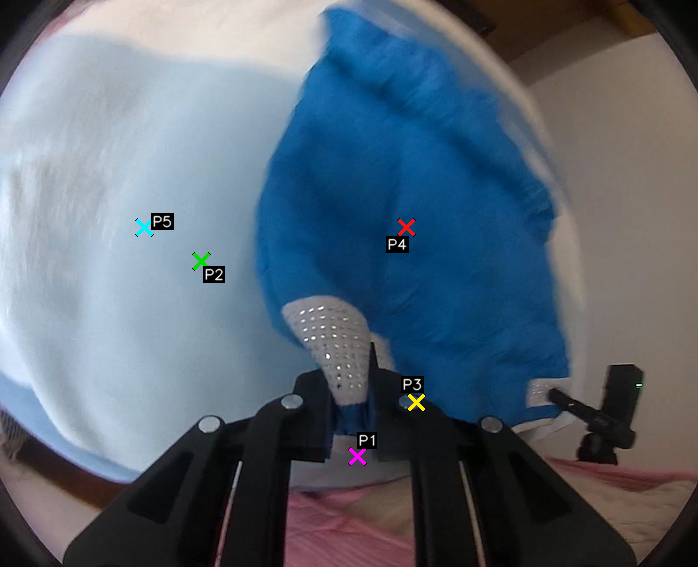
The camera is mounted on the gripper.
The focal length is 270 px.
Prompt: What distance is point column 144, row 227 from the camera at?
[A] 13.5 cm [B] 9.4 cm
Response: A

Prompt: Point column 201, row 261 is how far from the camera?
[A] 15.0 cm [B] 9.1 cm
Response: A

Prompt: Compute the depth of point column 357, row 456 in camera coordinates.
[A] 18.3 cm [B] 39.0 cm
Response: A

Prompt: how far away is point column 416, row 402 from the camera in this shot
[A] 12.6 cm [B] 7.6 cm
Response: B

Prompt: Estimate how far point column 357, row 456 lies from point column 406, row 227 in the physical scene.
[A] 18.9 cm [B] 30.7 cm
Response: A

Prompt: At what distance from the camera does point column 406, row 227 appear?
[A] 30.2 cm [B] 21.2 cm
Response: B

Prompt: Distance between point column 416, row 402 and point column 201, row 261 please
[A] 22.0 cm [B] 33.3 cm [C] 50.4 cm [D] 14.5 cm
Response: D

